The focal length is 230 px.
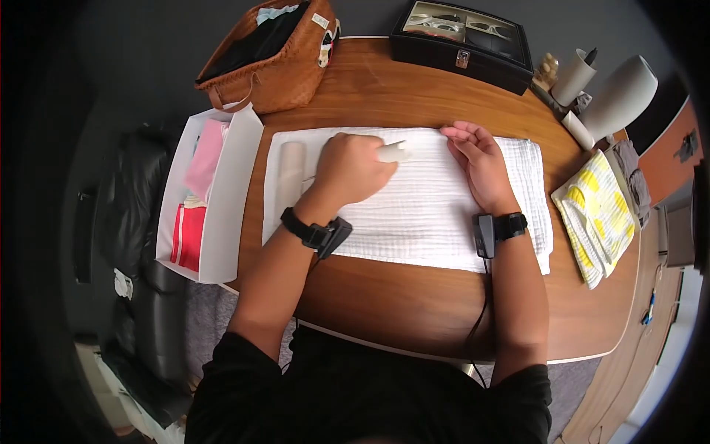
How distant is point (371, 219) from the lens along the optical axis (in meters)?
0.39

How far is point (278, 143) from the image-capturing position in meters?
0.43

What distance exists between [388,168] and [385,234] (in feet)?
0.39

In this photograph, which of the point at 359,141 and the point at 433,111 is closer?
the point at 359,141

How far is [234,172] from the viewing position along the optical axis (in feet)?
1.35

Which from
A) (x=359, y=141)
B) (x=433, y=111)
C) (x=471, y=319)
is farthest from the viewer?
(x=433, y=111)

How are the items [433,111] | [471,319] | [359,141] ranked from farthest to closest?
1. [433,111]
2. [471,319]
3. [359,141]

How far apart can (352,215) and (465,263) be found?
0.21 metres

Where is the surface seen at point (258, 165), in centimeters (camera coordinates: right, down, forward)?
(-23.6, -11.6, 46.9)

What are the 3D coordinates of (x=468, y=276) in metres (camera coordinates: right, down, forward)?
(0.185, 0.105, 0.356)

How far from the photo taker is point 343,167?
0.938 ft

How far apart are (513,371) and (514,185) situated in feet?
1.05

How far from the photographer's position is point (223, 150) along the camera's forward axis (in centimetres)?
37.2

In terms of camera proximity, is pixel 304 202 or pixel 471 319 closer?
pixel 304 202

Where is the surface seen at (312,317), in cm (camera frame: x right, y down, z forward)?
(-9.5, 18.9, 39.0)

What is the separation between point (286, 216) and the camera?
0.31m

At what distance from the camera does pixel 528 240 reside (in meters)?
0.28

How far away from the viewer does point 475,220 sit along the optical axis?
304mm

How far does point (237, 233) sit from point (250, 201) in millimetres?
75

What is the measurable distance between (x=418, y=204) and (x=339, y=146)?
6.70 inches

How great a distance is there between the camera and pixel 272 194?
0.40m

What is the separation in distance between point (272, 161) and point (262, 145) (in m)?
0.10

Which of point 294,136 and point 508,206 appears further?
point 294,136
